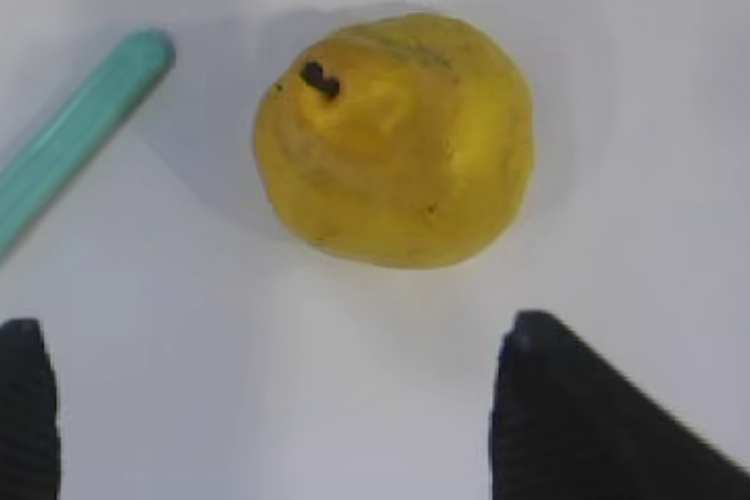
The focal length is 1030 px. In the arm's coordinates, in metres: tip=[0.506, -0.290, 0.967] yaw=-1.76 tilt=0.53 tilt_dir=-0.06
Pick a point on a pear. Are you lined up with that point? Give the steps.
Pear: at (399, 141)
Going straight down, the gripper lands at: (301, 278)
Offset right in the image ≈ 0.023 m
Offset up in the image ≈ 0.033 m
Image right, in the arm's axes = (cos(yaw), sin(yaw)) = (cos(-1.76), sin(-1.76)) = (-0.188, -0.982)
Image up, in the arm's axes = (-sin(yaw), cos(yaw)) = (0.982, -0.188)
Move = offset right × image right + offset up × image up = 0.023 × (-0.188, -0.982) + 0.033 × (0.982, -0.188) = (0.028, -0.029) m
Target = tip + move = (0.506, -0.290) + (0.028, -0.029) = (0.534, -0.319) m
Distance to move = √(0.028² + (-0.029)²) = 0.040 m
Lined up (within 0.02 m)? 0.040 ≥ 0.02, so no
